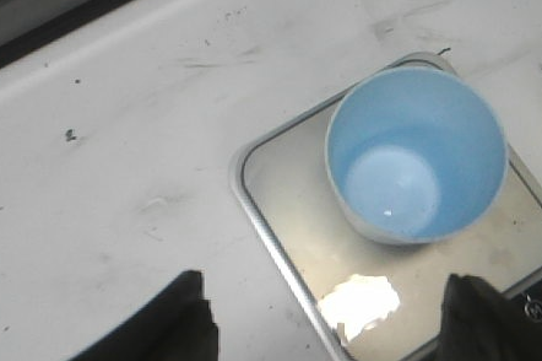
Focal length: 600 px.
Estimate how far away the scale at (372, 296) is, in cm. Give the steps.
Real span ≈ 14.4 cm
Edge pixels: (311, 321), (540, 187)
Span in the image = √((540 - 311)² + (321 - 187)²) = 265 px
Depth = focal length × real span / span in the image = 600 × 14.4 / 265 = 32.6 cm
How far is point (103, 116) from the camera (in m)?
0.370
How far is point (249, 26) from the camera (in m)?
0.390
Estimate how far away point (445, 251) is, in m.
0.320
